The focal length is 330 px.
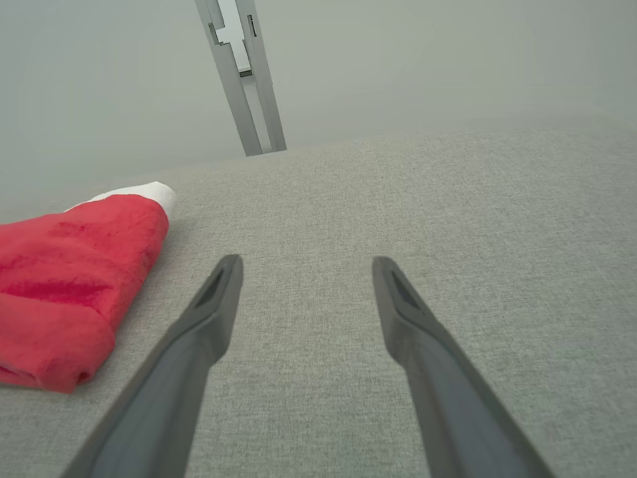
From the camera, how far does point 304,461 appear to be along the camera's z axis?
0.143 m

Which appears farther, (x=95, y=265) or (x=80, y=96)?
(x=80, y=96)

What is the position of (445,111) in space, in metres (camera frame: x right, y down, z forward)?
(0.256, -0.256, 0.675)

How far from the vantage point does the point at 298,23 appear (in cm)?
57.3

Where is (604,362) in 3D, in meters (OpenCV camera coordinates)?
(0.135, 0.058, 0.159)

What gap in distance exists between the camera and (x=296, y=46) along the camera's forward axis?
59.6 centimetres

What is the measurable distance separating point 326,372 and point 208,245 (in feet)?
0.474

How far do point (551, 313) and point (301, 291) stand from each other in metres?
0.138

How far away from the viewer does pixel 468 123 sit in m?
0.396

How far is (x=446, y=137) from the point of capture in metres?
0.371

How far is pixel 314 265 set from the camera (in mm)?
229

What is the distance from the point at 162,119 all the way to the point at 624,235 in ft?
2.436

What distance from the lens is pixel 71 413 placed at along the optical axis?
0.170 metres

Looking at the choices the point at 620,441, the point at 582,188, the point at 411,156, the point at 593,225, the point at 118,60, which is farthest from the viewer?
the point at 118,60

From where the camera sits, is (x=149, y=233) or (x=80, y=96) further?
(x=80, y=96)

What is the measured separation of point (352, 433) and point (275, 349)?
59 millimetres

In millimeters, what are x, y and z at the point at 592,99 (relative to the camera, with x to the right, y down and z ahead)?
(542, -275, 665)

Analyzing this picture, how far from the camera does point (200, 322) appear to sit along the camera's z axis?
2.94 inches

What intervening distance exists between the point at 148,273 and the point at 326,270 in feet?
0.431

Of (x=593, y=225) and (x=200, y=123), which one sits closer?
(x=593, y=225)

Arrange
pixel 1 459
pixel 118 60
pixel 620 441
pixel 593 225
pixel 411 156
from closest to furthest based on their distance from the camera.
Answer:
pixel 620 441 < pixel 1 459 < pixel 593 225 < pixel 411 156 < pixel 118 60

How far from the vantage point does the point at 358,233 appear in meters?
0.249

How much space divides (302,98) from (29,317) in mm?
600
